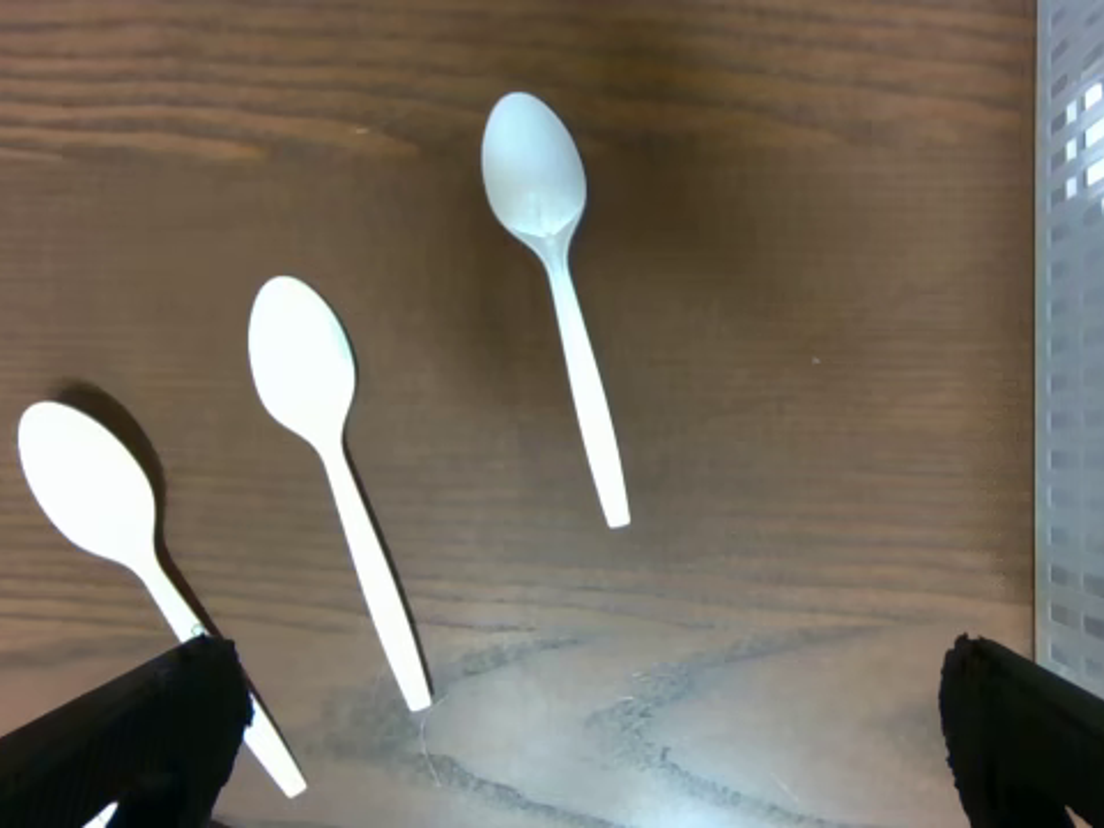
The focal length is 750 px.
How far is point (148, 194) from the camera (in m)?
0.285
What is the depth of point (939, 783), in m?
0.270
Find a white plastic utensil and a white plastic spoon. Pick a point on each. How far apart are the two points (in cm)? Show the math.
White plastic utensil: at (527, 150), depth: about 28.1 cm
White plastic spoon: at (83, 472), depth: about 27.0 cm
Gap in the image plane: about 20.2 cm
Depth gap = 28.1 - 27.0 = 1.1 cm
Distance = sqrt(gap in the image plane^2 + depth gap^2) = sqrt(20.2^2 + 1.1^2) = 20.2 cm
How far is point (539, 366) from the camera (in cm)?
28.0
